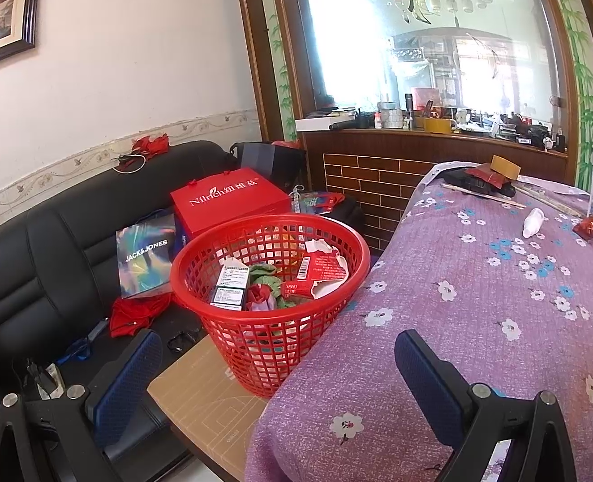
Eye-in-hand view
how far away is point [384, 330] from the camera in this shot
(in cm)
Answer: 20.5
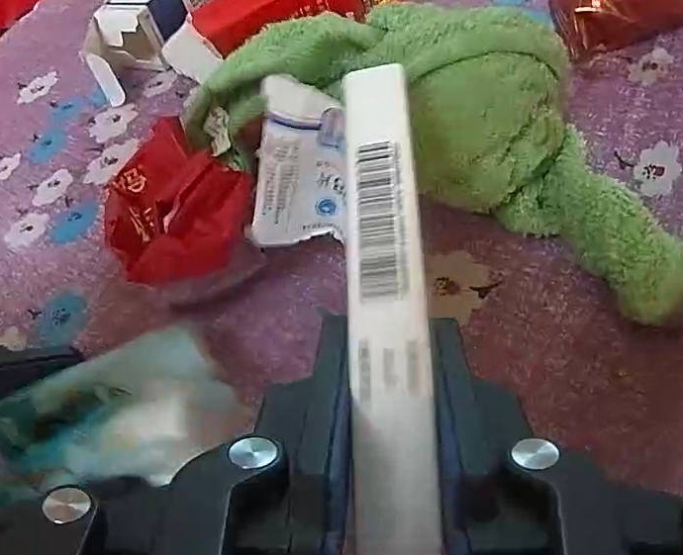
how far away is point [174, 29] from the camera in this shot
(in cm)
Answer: 26.3
